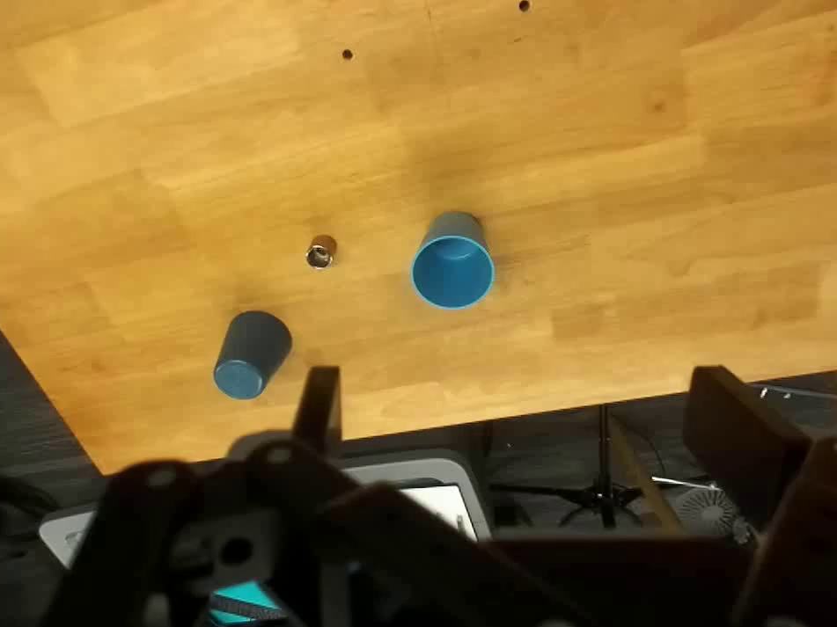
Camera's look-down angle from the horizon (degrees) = 58
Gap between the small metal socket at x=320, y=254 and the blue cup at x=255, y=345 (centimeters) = 12
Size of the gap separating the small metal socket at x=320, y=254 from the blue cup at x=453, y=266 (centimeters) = 8
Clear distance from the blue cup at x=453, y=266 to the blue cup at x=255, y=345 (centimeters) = 19
